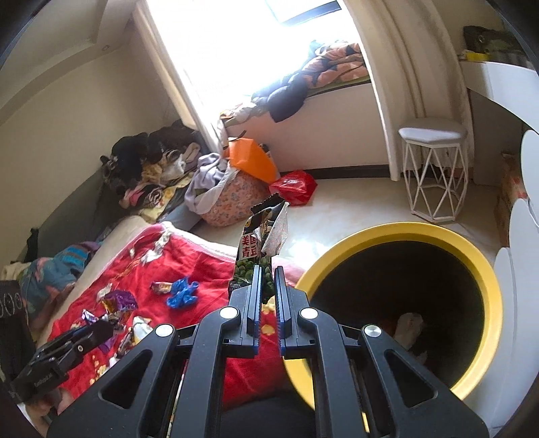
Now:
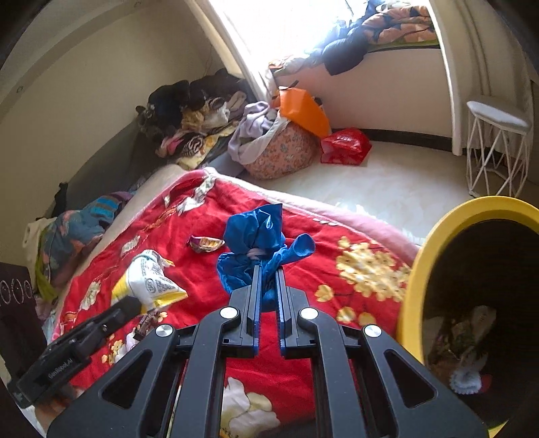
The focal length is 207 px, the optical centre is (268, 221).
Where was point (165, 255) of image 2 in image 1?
[135, 297]
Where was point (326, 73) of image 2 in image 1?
[271, 121]
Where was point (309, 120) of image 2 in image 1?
[257, 168]
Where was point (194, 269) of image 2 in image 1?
[156, 306]
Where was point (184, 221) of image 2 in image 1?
[147, 270]
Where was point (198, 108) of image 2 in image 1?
[156, 161]
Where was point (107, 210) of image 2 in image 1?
[78, 259]
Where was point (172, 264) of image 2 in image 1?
[140, 304]
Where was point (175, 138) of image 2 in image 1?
[136, 190]
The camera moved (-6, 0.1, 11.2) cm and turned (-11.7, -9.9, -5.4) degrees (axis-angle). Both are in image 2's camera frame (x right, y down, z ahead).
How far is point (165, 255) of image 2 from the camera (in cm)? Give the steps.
In image 1: (135, 297)
Lens distortion: too large to triangulate
Depth ≈ 38.8 cm
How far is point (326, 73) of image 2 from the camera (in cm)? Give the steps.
In image 1: (271, 121)
Lens distortion: too large to triangulate
Depth ≈ 111.5 cm
